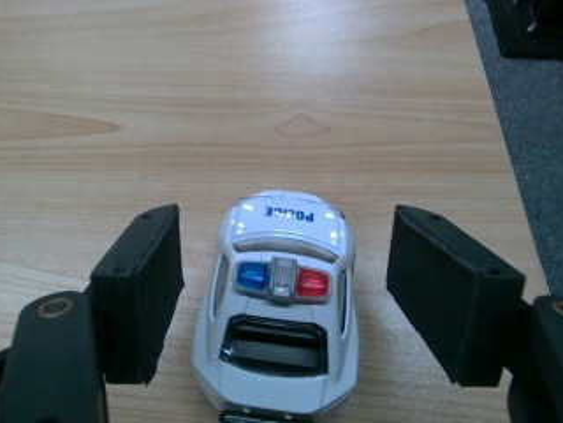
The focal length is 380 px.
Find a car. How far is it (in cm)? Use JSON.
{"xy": [275, 355], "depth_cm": 8.7}
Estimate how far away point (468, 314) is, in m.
0.068
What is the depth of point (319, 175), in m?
0.142
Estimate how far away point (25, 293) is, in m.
0.124
